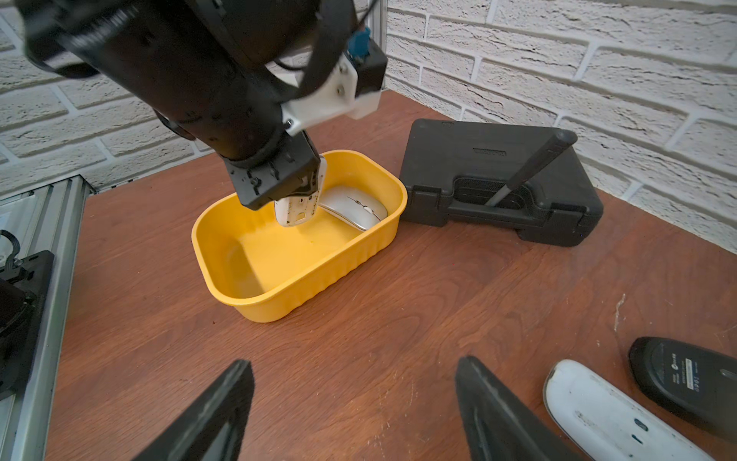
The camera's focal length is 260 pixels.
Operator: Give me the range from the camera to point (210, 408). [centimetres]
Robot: Somewhere near 6.7cm.
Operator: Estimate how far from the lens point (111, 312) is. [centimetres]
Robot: I'd estimate 31.1cm.
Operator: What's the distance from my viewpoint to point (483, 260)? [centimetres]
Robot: The camera is 32.3cm from point (483, 260).
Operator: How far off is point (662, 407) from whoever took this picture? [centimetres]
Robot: It's roughly 21.9cm from the lens.
